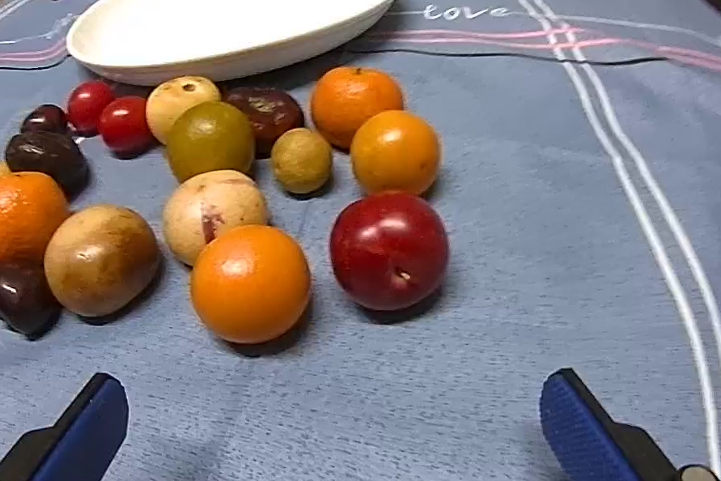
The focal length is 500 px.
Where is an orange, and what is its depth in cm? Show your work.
Location: (250, 280)
Opposite edges: (190, 284), (310, 284)
Size in the image = 310 − 190 = 120 px
True size ≈ 3.7 cm
Distance from the camera = focal length × true size / size in the image = 500 × 3.7 / 120 = 15.4 cm
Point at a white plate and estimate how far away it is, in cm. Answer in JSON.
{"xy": [241, 10], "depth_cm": 37.1}
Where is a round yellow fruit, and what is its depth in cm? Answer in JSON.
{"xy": [173, 98], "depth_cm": 22.6}
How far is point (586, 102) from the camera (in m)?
0.249
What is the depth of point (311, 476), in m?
0.125
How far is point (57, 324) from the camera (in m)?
0.172
